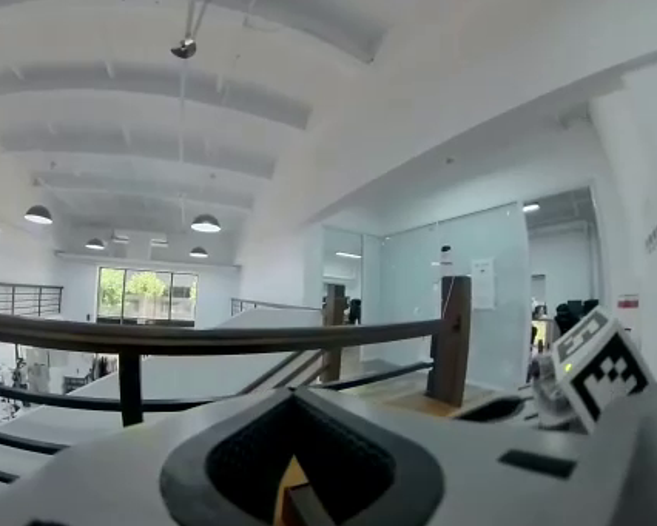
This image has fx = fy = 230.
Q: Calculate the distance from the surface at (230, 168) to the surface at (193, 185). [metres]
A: 1.41 m
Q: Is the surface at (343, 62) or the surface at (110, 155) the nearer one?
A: the surface at (343, 62)
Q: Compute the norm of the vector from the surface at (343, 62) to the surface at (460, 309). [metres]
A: 2.83 m
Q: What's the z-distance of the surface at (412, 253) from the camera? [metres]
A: 4.30 m
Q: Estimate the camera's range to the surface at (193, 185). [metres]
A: 4.94 m
